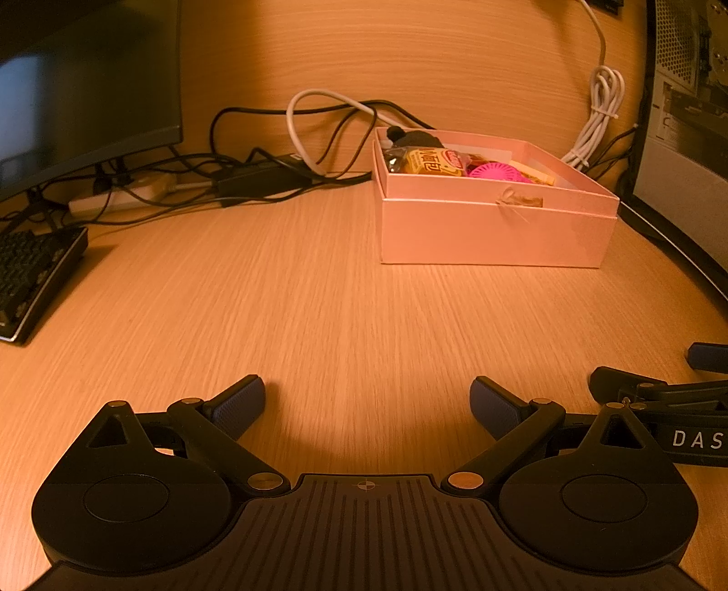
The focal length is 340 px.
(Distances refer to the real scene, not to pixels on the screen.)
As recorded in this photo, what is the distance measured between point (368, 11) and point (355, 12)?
0.054ft

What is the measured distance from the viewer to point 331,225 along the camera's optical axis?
0.305 m

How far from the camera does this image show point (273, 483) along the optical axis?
62 mm

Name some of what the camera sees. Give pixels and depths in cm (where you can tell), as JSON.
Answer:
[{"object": "keyboard", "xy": [32, 272]}, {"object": "monitor", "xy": [81, 86]}, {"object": "yellow snack packet", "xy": [429, 162], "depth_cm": 24.7}, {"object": "pink cardboard box", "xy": [496, 232], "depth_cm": 23.6}]

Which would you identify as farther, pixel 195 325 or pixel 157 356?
pixel 195 325

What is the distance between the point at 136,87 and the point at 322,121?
0.234m

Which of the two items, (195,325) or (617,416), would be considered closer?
(617,416)

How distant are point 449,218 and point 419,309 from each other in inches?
2.74

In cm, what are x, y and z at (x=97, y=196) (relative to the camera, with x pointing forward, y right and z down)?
(35.5, -38.1, -14.7)

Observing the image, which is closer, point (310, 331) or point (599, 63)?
point (310, 331)

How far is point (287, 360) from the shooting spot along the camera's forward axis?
17.9 cm

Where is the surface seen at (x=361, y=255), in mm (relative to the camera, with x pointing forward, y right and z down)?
(263, -3, -35)

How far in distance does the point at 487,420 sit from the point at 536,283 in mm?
153

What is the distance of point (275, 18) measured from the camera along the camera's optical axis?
298 millimetres

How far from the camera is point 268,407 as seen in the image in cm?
15.5

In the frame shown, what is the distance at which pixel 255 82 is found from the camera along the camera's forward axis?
349mm

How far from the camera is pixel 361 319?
0.206 m

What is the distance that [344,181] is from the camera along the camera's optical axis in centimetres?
38.0
